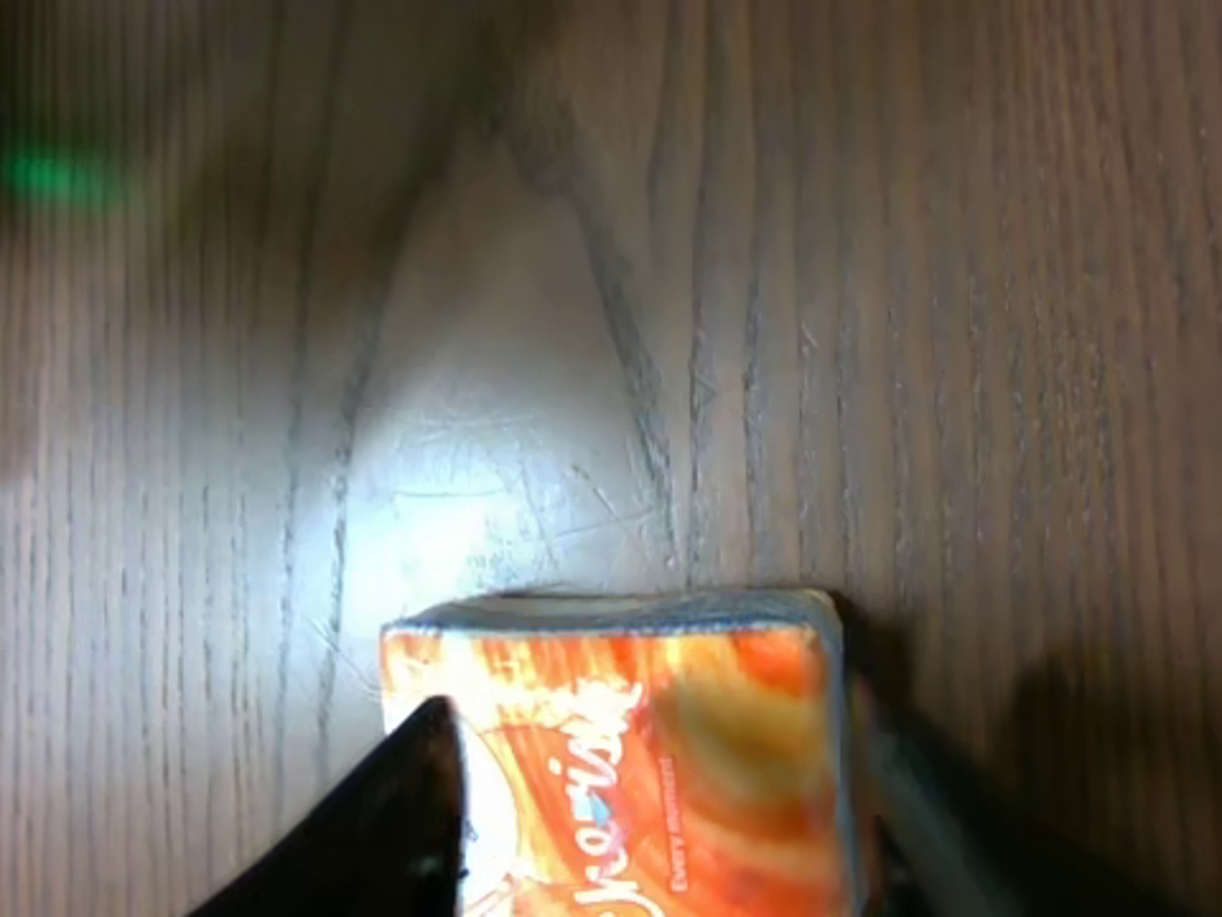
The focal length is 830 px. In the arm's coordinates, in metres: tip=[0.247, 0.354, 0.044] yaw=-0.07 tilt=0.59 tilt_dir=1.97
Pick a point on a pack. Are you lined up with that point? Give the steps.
Pack: at (637, 739)
Where the gripper would land: (682, 712)
Gap right in the image: about -0.007 m
Gap up in the image: about -0.004 m
Image right, in the arm's axes = (cos(yaw), sin(yaw)) = (cos(-0.07), sin(-0.07)) = (0.998, -0.070)
Image up, in the arm's axes = (-sin(yaw), cos(yaw)) = (0.070, 0.998)
Move = gap right * image right + gap up * image up = -0.007 * (0.998, -0.070) + (-0.004) * (0.070, 0.998) = (-0.007, -0.004) m
Target = tip + move = (0.247, 0.354) + (-0.007, -0.004) = (0.240, 0.350) m
Length of the move = sqrt((-0.007)^2 + (-0.004)^2) = 0.008 m
Lined up (within 0.02 m)? 0.008 < 0.02, so yes
